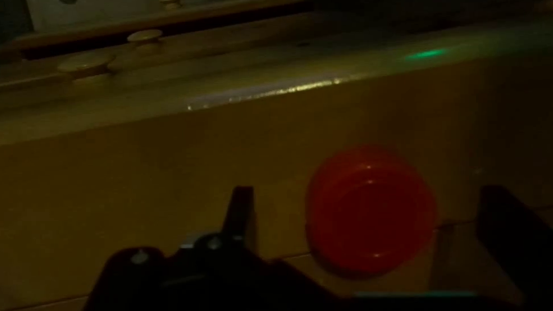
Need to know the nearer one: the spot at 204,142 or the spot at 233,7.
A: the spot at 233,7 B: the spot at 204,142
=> B
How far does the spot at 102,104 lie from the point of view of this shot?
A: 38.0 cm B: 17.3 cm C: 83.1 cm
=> B
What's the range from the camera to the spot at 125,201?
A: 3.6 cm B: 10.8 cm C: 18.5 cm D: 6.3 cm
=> C
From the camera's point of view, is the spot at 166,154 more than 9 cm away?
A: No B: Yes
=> B
